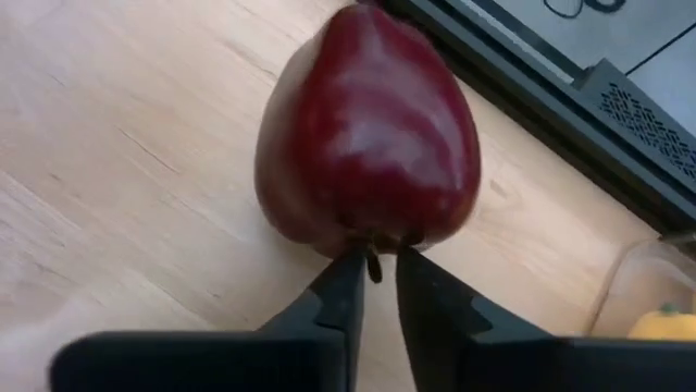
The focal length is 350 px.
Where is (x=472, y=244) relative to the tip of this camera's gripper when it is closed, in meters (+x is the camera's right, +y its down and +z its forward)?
(0.043, 0.003, 0.048)

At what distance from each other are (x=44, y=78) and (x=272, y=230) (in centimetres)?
10.9

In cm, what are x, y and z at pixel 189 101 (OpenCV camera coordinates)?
(-6.8, -4.0, 14.8)

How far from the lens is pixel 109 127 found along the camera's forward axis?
0.14 metres

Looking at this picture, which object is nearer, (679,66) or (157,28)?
(157,28)

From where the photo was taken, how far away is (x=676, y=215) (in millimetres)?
164

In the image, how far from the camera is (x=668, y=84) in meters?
1.42

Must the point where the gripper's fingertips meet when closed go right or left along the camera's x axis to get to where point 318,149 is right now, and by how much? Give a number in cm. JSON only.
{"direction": "left", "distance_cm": 1.9}

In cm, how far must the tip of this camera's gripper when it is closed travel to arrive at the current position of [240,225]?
6.3

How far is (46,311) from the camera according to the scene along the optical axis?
11.9 cm

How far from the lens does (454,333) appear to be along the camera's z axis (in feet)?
0.21

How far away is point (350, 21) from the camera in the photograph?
0.10 metres

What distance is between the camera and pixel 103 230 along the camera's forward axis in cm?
12.9

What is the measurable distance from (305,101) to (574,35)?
1704 millimetres

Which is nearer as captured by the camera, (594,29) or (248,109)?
(248,109)

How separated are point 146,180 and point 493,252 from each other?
148mm

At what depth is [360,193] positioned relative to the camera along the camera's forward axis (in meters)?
0.09

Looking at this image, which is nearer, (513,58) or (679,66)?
(513,58)

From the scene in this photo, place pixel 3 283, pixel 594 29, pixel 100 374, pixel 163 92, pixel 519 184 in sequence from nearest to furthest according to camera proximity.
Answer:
1. pixel 100 374
2. pixel 3 283
3. pixel 163 92
4. pixel 519 184
5. pixel 594 29

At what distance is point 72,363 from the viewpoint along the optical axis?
35 mm

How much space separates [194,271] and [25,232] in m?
0.06

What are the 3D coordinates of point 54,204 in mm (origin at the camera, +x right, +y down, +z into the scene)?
(-109, 3, 128)

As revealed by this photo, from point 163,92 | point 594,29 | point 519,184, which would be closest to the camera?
point 163,92

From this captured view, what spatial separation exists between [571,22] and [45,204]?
5.824ft

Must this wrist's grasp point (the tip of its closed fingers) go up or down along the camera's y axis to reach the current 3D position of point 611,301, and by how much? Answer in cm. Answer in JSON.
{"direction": "down", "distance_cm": 2.9}

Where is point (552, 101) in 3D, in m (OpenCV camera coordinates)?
(0.093, -0.044, 0.162)

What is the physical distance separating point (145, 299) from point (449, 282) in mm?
109
